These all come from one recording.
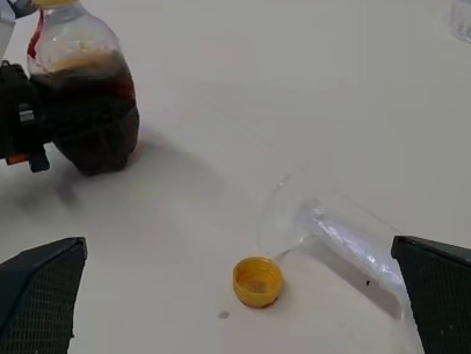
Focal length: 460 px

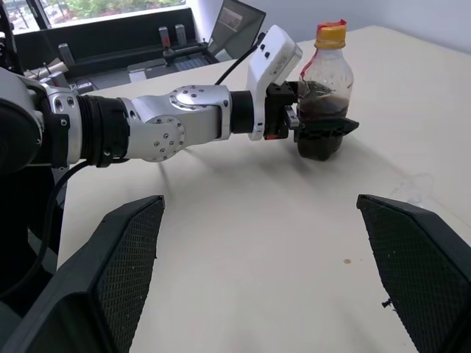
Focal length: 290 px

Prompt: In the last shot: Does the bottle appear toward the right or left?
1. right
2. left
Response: 1. right

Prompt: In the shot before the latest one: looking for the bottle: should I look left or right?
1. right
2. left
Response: 2. left

